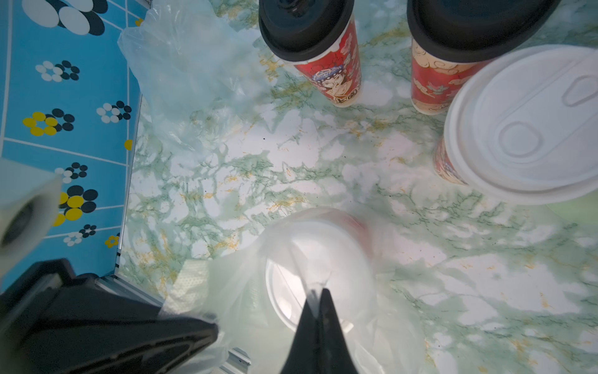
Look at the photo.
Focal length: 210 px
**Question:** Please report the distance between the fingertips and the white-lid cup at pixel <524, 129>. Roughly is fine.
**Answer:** 15 cm

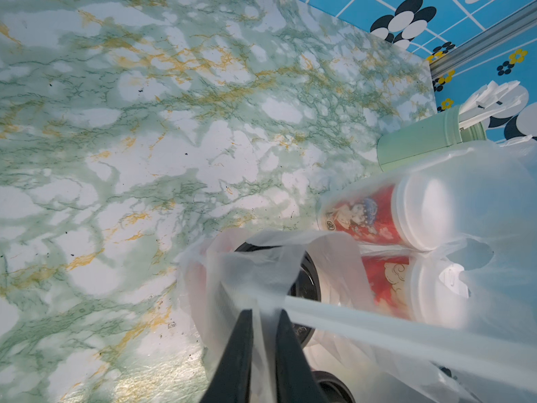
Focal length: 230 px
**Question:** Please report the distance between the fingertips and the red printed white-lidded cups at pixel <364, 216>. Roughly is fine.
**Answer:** 28 cm

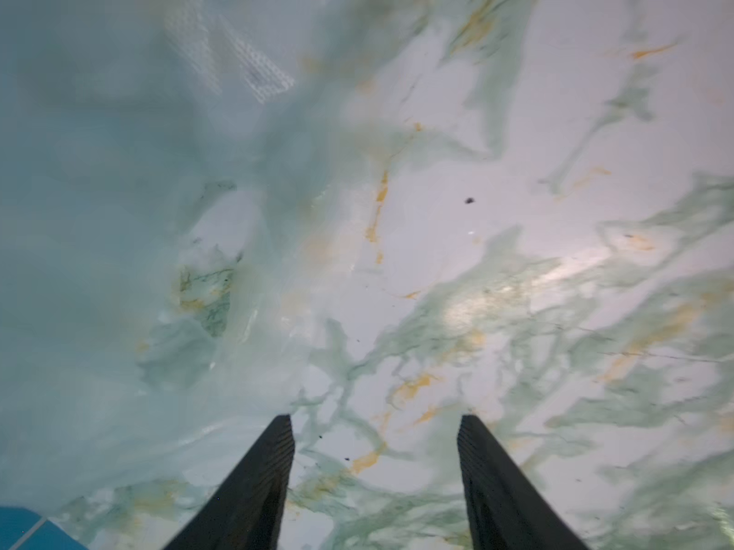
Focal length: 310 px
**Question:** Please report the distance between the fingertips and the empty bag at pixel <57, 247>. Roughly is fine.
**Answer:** 17 cm

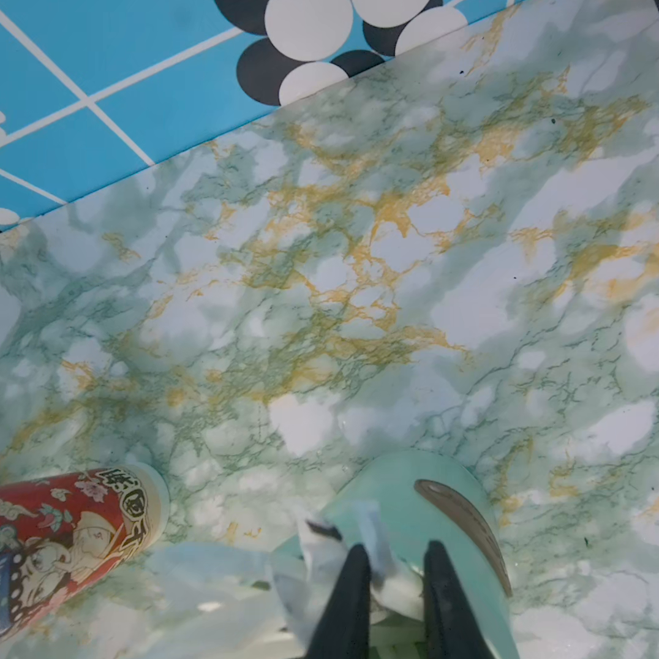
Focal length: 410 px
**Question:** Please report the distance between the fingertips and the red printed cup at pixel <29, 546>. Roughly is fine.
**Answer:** 20 cm

